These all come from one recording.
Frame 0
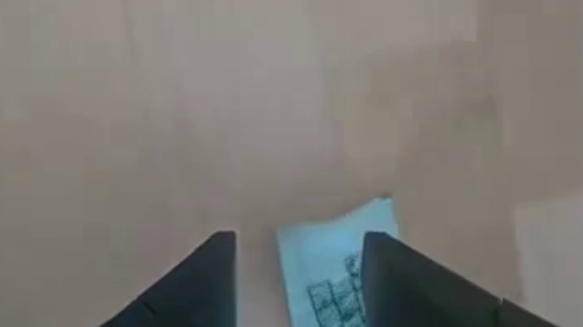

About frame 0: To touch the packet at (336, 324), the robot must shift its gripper 1 inch to the right, 1 inch down and 1 inch forward.
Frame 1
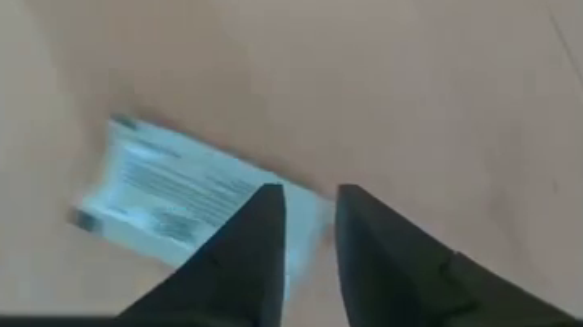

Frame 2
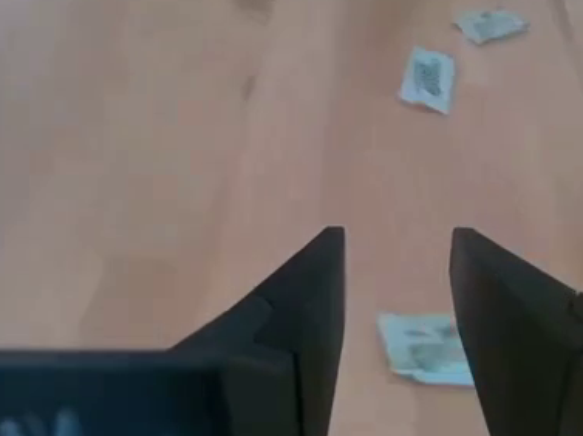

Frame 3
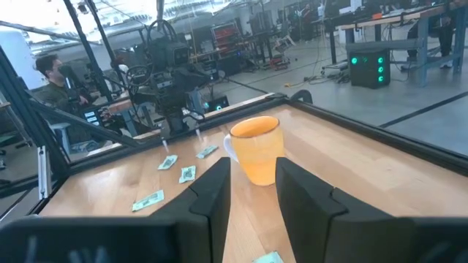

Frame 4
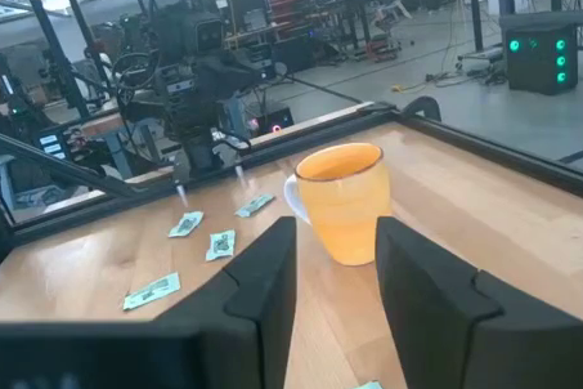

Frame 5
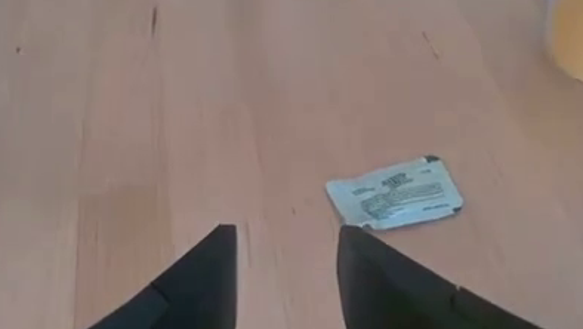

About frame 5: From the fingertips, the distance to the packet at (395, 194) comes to 5 inches.
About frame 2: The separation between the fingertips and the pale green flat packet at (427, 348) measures 5 inches.
